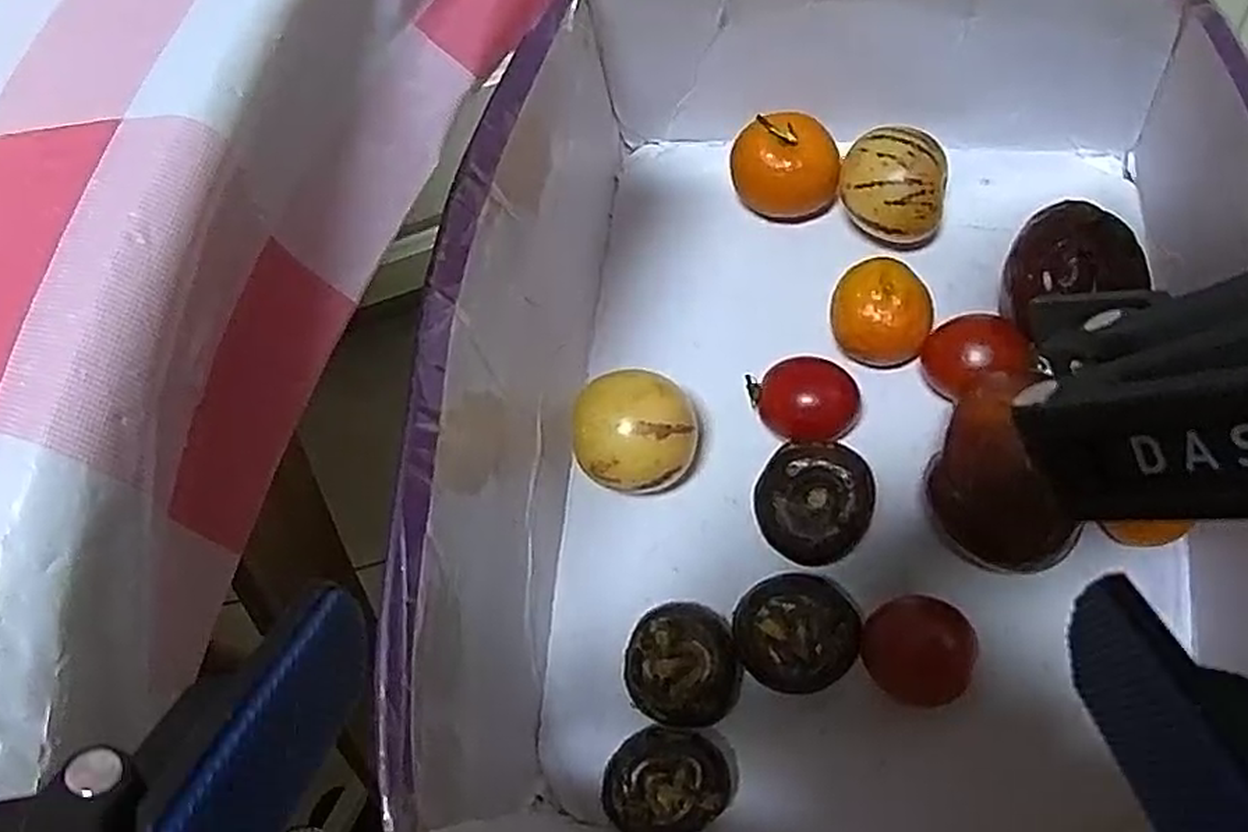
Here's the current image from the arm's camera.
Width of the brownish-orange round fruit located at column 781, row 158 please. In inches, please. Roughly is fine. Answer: 2 inches
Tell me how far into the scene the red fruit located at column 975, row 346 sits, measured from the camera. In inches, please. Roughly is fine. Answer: 12 inches
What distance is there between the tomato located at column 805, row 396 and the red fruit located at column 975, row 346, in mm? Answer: 64 millimetres
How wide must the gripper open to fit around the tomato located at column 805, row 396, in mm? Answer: 36 millimetres
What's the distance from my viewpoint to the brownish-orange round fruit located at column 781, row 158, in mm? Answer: 334 millimetres
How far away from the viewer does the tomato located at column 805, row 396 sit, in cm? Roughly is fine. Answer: 30 centimetres
